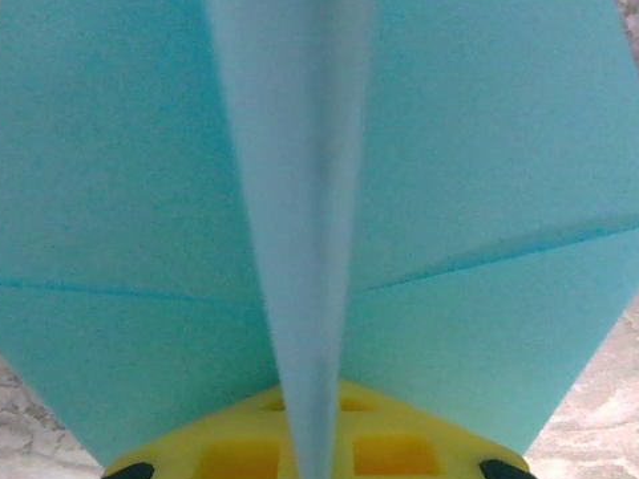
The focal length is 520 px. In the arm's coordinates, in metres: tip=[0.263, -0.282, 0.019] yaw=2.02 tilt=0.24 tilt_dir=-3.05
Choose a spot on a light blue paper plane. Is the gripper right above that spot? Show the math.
Light blue paper plane: at (161, 191)
Spot straight below the gripper: (311, 395)
Gap right in the picture ≈ -0.019 m
Gap up in the picture ≈ 0.044 m
Picture right, in the arm's axes = (cos(yaw), sin(yaw)) = (cos(2.02), sin(2.02)) = (-0.434, 0.901)
Picture up, in the arm's axes = (-sin(yaw), cos(yaw)) = (-0.901, -0.434)
Move = gap right * picture right + gap up * picture up = -0.019 * (-0.434, 0.901) + 0.044 * (-0.901, -0.434) = (-0.031, -0.036) m
Target = tip + move = (0.263, -0.282) + (-0.031, -0.036) = (0.232, -0.318) m
Length of the move = sqrt((-0.031)^2 + (-0.036)^2) = 0.048 m
Lined up (within 0.02 m)? 0.048 >= 0.02, so no
